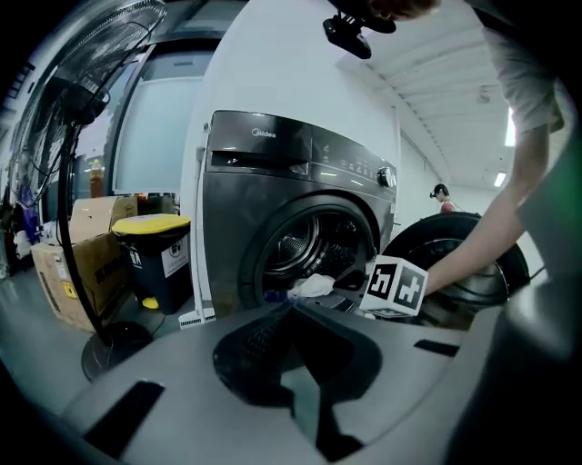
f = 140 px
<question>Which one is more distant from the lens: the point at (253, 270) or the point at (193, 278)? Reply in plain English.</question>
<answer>Ranking the point at (253, 270) and the point at (193, 278) by depth, the farther comes out as the point at (193, 278).</answer>
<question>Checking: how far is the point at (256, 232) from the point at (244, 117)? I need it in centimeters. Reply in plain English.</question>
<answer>A straight line from the point at (256, 232) to the point at (244, 117) would be 23.2 centimeters long.</answer>
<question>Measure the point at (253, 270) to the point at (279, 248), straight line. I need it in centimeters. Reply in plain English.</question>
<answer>The distance from the point at (253, 270) to the point at (279, 248) is 52.5 centimeters.</answer>
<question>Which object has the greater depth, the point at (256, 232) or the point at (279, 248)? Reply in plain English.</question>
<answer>Checking the point at (256, 232) against the point at (279, 248), the farther from the camera turns out to be the point at (279, 248).</answer>
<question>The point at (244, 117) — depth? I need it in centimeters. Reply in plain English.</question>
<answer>The distance between the lens and the point at (244, 117) is 21.2 centimeters.</answer>
